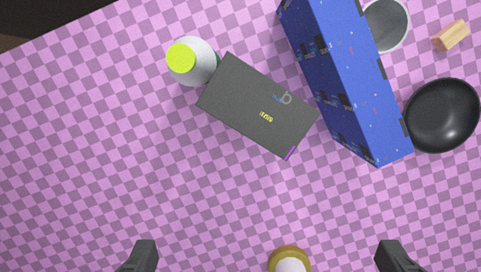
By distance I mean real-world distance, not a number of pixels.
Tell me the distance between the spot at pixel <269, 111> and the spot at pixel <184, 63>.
0.10 m
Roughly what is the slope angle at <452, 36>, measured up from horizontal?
0 deg
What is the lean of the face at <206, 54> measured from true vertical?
26 deg
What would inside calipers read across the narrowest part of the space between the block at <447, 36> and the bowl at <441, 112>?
0.04 m
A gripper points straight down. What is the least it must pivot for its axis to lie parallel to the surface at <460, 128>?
39 deg
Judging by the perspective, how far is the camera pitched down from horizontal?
77 deg
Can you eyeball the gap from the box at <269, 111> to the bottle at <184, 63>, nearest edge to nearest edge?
0.01 m
